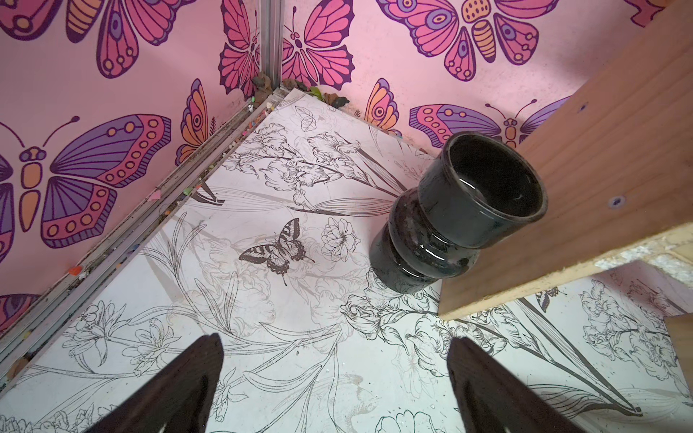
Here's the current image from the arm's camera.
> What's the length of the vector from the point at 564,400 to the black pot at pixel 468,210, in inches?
About 12.1 inches.
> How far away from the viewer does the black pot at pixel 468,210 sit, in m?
The depth is 0.185 meters.
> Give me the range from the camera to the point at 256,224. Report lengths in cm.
Estimated at 32.4 centimeters.
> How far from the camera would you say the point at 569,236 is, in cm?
The point at 569,236 sits about 18.9 centimeters away.
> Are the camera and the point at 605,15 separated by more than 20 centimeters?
yes
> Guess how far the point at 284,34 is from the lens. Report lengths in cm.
Its depth is about 46.6 centimeters.
